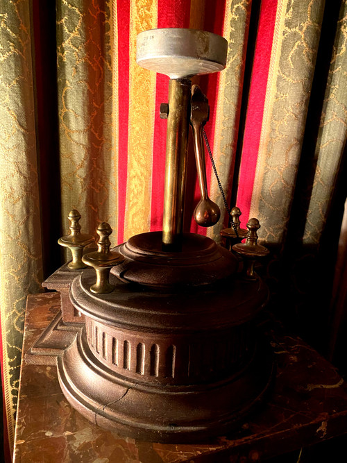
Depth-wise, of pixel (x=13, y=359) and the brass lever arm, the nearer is the brass lever arm.
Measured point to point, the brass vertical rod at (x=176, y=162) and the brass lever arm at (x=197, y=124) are 0.045 meters apart.
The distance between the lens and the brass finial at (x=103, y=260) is 0.508 meters.
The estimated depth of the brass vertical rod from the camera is 0.553 meters.
